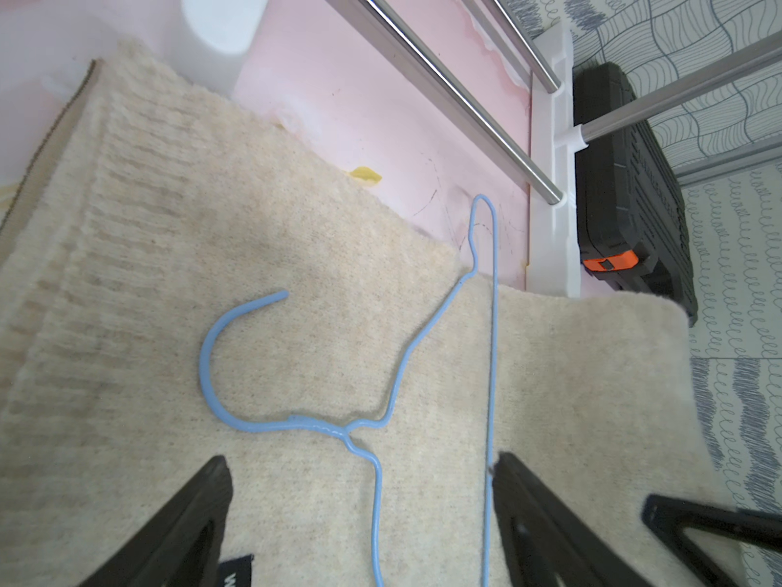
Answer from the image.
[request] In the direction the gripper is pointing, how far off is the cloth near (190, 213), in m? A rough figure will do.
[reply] 0.08 m
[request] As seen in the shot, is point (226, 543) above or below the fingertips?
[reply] Below
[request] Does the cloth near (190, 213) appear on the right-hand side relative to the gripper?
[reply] No
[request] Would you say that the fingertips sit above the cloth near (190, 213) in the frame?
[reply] No
